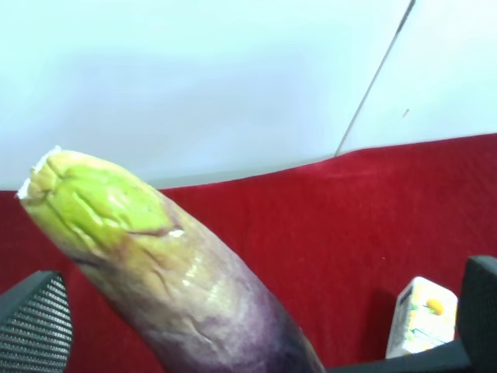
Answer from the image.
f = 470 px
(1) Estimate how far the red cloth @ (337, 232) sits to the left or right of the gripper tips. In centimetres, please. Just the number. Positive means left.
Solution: -8.9
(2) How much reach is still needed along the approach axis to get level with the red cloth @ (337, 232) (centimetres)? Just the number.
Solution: 32.5
